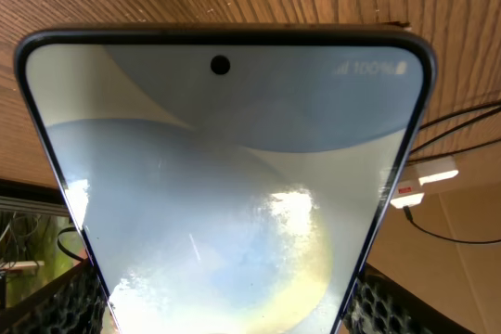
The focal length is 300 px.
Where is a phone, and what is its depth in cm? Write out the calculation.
Pixel: (227, 134)
Edges: (59, 182), (396, 179)
Size in the image = sqrt((396 - 59)^2 + (182 - 179)^2) = 337 px
Real size: about 7.6 cm
Distance from the camera = focal length * real size / size in the image = 300 * 7.6 / 337 = 6.8 cm
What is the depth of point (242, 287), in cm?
8.8
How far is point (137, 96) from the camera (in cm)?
5.8
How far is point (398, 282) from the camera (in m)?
0.79
